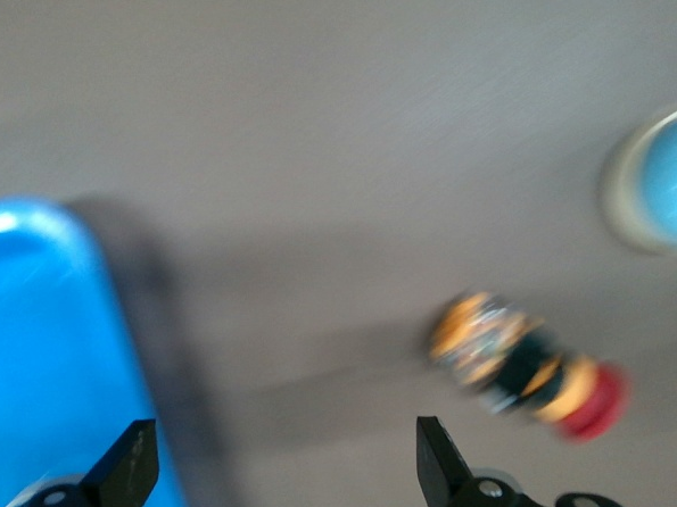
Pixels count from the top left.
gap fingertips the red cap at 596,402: 135 millimetres
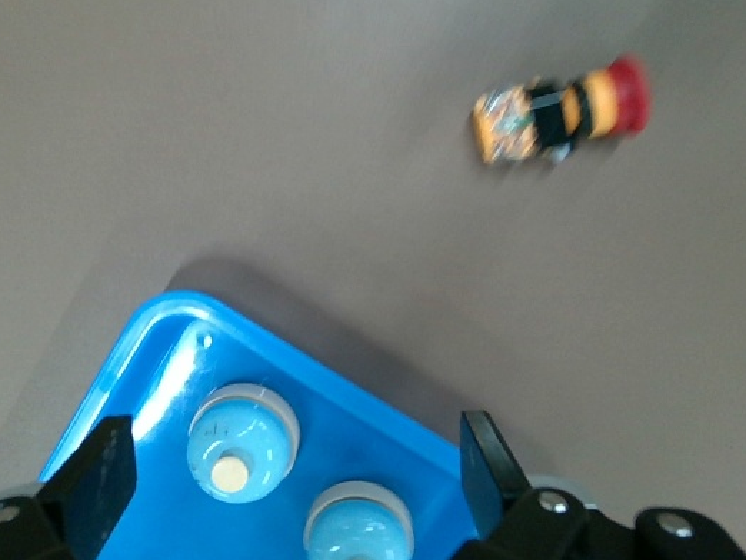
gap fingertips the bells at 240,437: 141 millimetres
